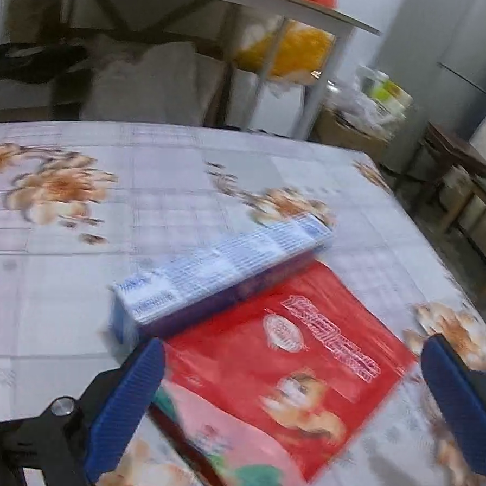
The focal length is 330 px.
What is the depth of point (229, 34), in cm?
126.5
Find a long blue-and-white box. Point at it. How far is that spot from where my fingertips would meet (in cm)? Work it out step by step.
Where the fingertips would meet: pixel (288, 336), depth ≈ 13.1 cm
Long blue-and-white box: pixel (219, 275), depth ≈ 22.7 cm
Forward = object depth − fingertip depth = 22.7 − 13.1 = 9.6 cm
Right of the fingertips ≈ -4.8 cm
Down from the fingertips ≈ -1.6 cm
Distance = √(forward² + right² + down²) = √(9.6² + (-4.8)² + (-1.6)²) = 10.9 cm
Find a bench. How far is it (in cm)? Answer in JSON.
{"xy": [18, 275], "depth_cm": 20.7}
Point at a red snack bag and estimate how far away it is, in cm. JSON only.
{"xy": [289, 373], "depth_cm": 24.0}
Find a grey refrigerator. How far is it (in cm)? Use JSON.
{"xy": [463, 31], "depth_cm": 132.8}
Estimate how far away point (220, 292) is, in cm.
23.0
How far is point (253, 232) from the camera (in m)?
0.270
